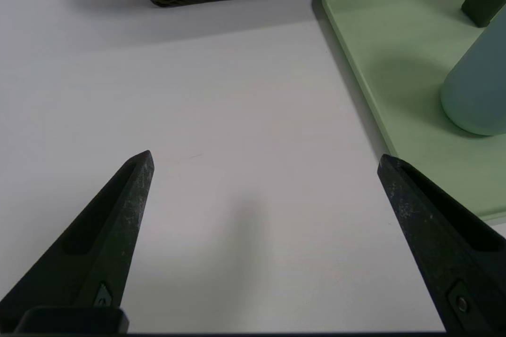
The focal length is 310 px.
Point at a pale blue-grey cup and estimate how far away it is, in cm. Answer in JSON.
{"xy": [492, 92], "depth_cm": 20.4}
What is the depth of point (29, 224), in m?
0.217
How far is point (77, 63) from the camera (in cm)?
28.2
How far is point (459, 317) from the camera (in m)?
0.077
